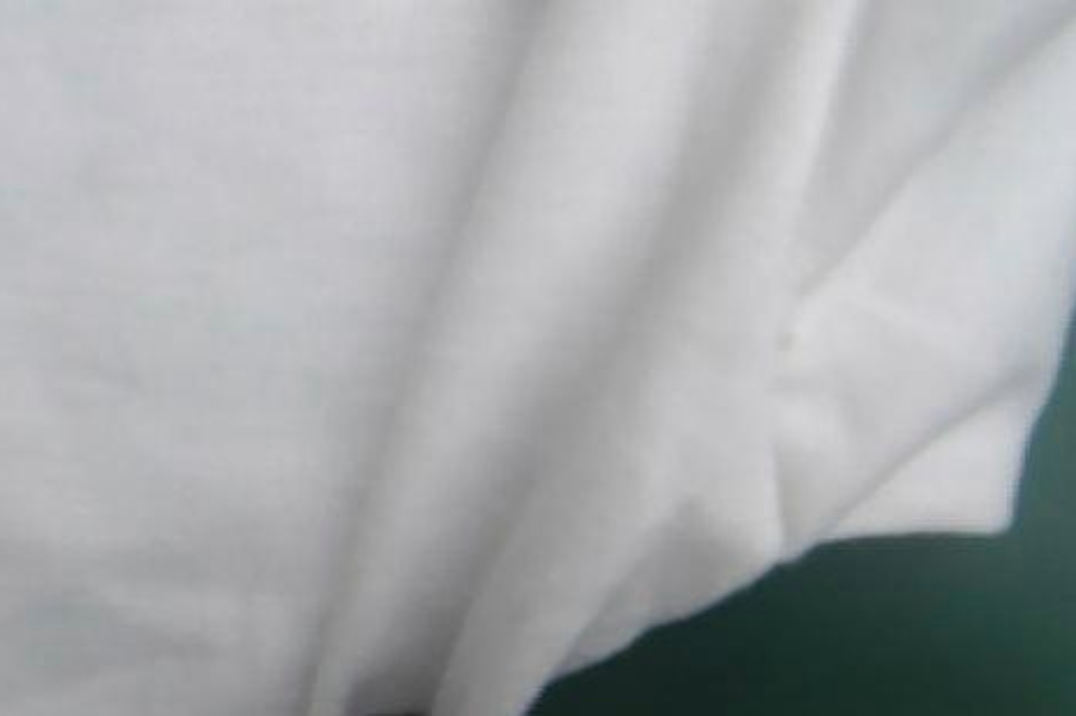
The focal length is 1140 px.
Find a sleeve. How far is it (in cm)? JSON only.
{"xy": [957, 183], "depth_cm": 9.9}
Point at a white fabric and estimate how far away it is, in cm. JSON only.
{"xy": [204, 382], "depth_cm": 11.1}
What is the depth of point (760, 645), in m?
0.11
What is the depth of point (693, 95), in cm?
9.8
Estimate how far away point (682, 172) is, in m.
0.10
